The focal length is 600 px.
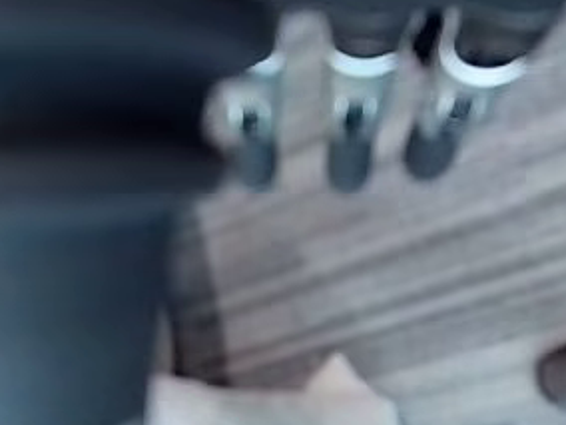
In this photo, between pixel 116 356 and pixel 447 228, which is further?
pixel 447 228

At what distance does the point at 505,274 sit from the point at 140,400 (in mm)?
538

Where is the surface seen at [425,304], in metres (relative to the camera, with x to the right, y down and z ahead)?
(0.134, 0.087, 0.566)

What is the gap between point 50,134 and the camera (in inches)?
1.72

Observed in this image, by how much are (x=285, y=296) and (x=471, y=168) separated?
21.9cm

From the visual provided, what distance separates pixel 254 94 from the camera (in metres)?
0.131

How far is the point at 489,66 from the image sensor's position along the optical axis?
12.2 centimetres

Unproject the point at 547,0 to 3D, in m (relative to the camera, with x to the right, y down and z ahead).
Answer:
(0.035, -0.027, 0.087)

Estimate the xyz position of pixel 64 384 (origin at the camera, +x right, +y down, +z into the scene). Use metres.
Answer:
(-0.018, 0.014, 0.046)

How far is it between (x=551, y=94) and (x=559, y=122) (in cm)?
2.9

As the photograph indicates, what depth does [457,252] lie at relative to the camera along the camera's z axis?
571mm

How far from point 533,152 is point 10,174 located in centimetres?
58.9

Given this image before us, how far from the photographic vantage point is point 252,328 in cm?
63.0

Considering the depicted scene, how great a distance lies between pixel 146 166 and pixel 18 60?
11 mm

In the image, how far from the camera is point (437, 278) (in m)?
0.570

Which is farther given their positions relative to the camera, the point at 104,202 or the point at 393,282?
the point at 393,282

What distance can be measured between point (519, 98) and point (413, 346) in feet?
0.822

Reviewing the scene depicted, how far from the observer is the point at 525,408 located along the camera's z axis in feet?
1.656

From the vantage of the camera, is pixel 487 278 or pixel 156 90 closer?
pixel 156 90

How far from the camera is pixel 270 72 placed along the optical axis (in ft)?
0.421

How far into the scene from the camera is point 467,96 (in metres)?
0.134
